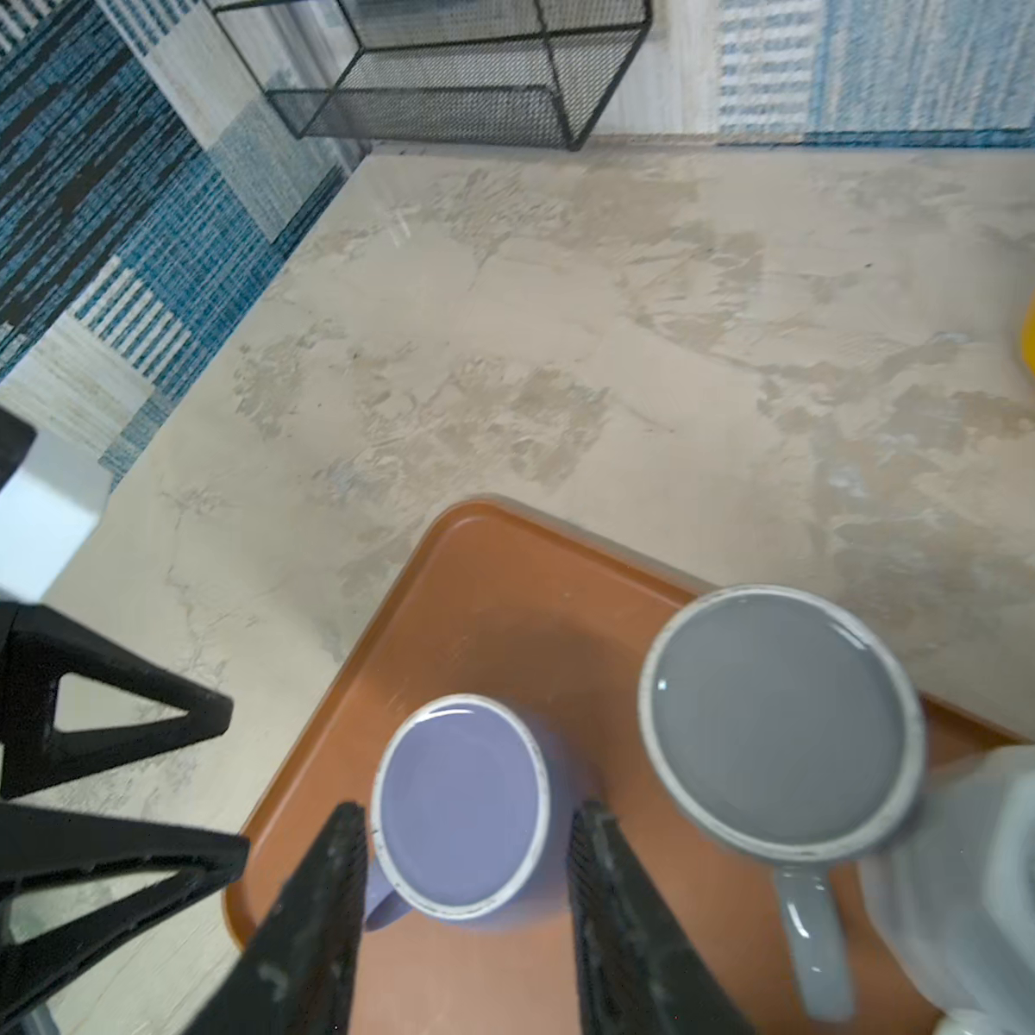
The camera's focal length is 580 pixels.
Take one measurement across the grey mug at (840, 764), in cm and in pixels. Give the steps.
True span: about 6.4 cm
Endpoints: (722, 840), (923, 712)
Span in pixels = sqrt((923 - 722)^2 + (840 - 712)^2) = 238 px
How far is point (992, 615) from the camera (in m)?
0.260
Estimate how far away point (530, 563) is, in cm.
35.4
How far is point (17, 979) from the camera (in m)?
0.155
